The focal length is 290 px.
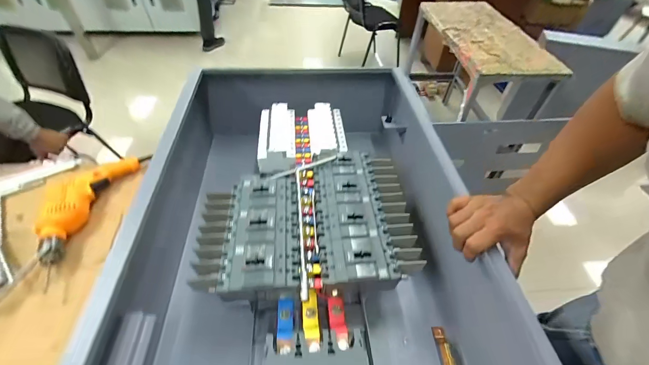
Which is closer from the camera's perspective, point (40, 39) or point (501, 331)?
point (501, 331)

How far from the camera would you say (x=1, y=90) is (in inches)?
73.73

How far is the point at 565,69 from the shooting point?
3.874 feet

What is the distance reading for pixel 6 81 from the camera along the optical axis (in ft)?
6.15

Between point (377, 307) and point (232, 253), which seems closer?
point (232, 253)

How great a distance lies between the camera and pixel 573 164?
0.42 meters

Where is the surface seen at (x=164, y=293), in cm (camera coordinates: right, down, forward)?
(-39.1, 27.0, 70.0)

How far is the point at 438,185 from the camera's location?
27.33 inches

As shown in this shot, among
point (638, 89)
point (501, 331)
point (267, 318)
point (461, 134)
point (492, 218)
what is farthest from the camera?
point (461, 134)

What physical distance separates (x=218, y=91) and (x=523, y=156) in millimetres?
1517

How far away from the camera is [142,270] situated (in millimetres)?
675

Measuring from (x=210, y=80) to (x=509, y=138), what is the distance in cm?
138.6

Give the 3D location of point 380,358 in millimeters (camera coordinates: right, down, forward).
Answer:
(130, 408, 665)

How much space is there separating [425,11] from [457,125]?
3.230 feet

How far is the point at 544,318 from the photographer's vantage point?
50.4 centimetres

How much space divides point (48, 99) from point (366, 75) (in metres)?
1.68

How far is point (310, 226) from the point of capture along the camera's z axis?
546 millimetres

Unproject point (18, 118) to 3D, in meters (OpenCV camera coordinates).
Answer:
(-1.142, -0.241, 1.072)

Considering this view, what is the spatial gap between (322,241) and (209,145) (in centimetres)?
55.3

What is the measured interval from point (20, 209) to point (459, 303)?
3.551 feet

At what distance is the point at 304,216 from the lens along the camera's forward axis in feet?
1.86

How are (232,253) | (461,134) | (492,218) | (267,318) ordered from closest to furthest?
(492,218), (232,253), (267,318), (461,134)

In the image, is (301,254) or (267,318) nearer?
(301,254)
